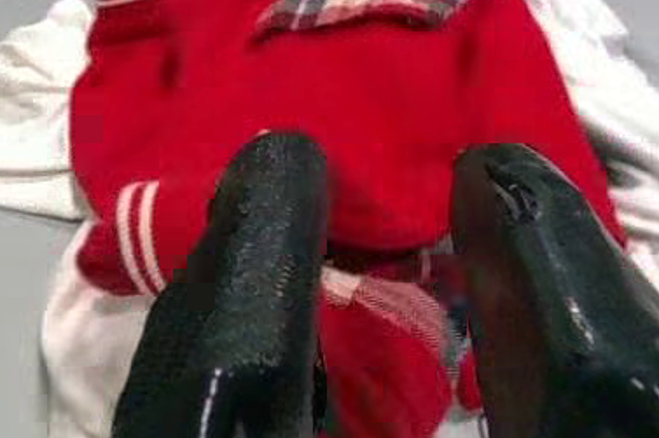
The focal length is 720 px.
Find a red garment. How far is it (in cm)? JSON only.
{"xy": [189, 75], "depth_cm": 29.7}
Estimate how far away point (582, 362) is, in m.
0.060
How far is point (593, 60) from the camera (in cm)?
36.3
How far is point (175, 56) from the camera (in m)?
0.339
